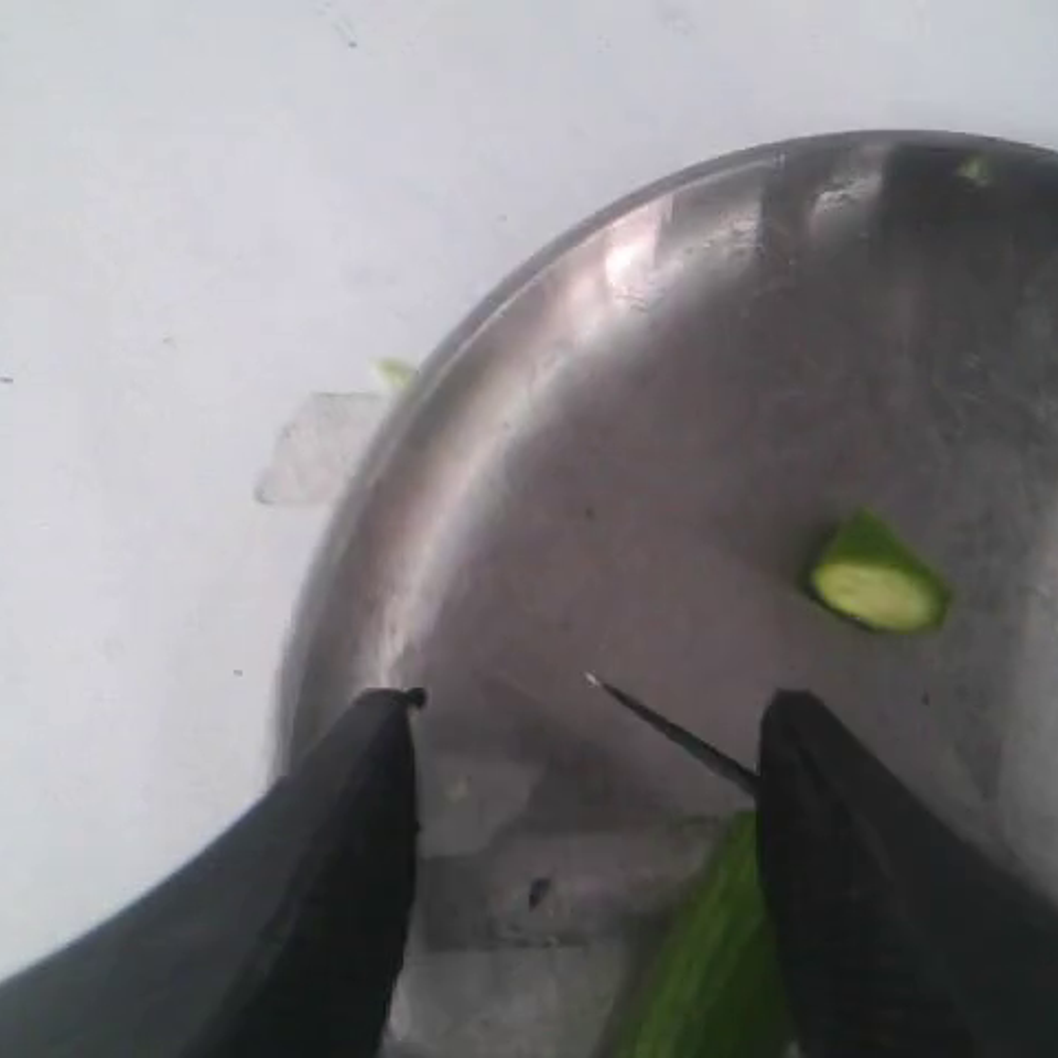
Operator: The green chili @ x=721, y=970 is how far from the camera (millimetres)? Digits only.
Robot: 167
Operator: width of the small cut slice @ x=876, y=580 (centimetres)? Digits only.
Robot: 1.6
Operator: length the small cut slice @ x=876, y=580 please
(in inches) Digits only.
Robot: 0.9
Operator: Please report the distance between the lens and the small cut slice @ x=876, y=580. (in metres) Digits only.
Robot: 0.190
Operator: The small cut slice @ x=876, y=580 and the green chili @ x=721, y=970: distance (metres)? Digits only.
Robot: 0.069
